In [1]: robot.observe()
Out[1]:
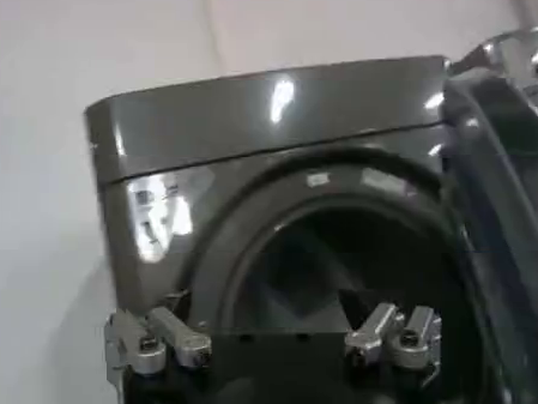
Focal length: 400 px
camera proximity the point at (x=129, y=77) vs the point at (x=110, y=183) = The point at (x=110, y=183)
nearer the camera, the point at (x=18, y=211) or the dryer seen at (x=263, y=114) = The dryer seen at (x=263, y=114)
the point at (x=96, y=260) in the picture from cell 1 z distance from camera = 110.6 centimeters
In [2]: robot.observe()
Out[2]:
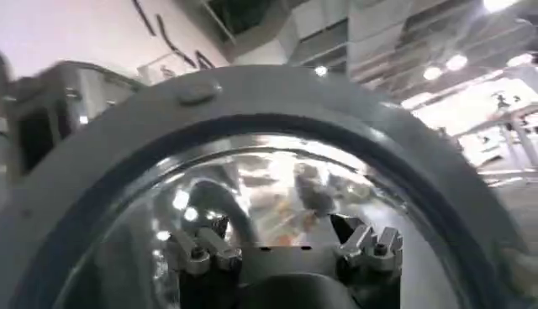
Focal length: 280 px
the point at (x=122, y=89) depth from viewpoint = 54.1 centimeters
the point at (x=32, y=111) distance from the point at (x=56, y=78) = 7.1 centimeters
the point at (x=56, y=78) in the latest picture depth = 46.3 centimeters
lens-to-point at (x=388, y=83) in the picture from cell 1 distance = 68.4 centimeters
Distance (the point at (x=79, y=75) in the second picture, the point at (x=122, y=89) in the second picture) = 7.8 centimeters
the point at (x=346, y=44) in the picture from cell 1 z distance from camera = 156.9 centimeters
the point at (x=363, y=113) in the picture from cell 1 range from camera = 65.0 centimeters
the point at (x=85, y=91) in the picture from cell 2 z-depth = 47.1 centimeters
